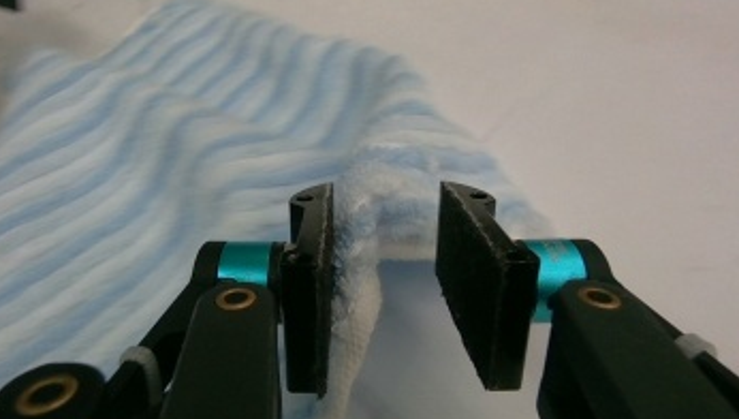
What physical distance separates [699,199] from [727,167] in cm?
1.7

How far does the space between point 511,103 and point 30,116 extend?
0.207 meters

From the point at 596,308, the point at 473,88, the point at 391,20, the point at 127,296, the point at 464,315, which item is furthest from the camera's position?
the point at 391,20

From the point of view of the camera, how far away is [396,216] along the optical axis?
132 mm

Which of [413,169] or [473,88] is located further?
[473,88]

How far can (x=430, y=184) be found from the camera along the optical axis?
146 mm

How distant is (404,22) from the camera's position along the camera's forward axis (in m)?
0.226

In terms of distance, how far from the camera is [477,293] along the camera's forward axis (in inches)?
3.32

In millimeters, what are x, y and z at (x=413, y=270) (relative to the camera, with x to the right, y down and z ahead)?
(12, 18, 136)

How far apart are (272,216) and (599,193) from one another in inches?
4.25

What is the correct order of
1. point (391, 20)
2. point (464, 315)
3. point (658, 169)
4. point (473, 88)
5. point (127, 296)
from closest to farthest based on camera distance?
point (464, 315) → point (127, 296) → point (658, 169) → point (473, 88) → point (391, 20)

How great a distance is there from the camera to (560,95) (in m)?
0.184

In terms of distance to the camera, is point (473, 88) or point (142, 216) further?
point (473, 88)

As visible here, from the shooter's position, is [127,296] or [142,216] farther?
[142,216]

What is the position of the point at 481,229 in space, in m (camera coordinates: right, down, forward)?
(0.020, 0.004, 0.084)

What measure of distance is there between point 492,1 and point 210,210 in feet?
0.550

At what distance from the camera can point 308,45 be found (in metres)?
0.216

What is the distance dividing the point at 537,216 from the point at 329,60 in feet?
0.373

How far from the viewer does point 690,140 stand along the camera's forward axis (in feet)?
0.542

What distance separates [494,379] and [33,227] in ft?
0.556

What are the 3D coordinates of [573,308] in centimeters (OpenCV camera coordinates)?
(2.9, 1.4, 6.9)

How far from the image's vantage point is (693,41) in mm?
194

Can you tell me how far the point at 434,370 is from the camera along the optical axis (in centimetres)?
12.8
